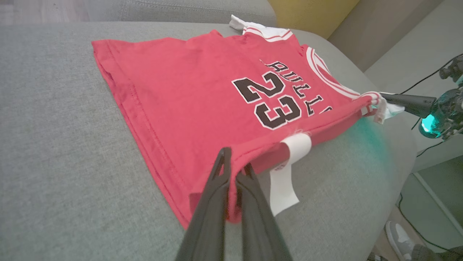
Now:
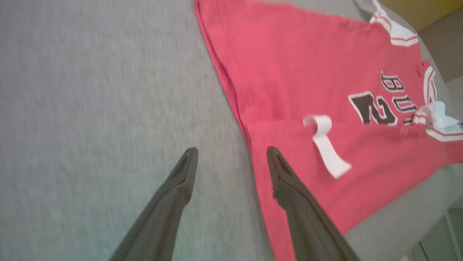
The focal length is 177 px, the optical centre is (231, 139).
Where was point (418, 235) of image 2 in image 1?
[370, 227]
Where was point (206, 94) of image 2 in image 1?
[111, 185]
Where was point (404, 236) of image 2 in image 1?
[354, 235]
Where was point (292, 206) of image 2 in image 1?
on the gripper
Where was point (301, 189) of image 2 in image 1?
on the gripper
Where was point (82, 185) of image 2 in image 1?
out of view
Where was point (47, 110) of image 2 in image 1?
out of view
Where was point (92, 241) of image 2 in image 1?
out of view
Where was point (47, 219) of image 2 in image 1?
out of view
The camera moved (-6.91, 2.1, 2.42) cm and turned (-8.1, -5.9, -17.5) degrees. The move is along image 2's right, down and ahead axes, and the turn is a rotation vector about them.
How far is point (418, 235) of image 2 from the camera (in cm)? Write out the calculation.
Same point in image 1: (370, 227)
Lens distortion: too large to triangulate
Depth by eye ≈ 22.1 cm
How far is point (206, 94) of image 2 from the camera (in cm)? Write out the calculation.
Same point in image 1: (111, 185)
Lens distortion: small
Corrected for the turn = (111, 185) rotated by (8.1, 5.9, 17.5) degrees = (133, 125)
Shift in x = 133 − 206 = -73 px
Pixels from centre = 133 − 231 = -98 px
Depth = (focal length × move right − pixels from centre × move ahead) / shift = (177 × (-6.91) − (-98) × 2.42) / (-73) = (-1223.07 − (-237.16)) / (-73) = -985.91 / (-73) = 13.5 cm
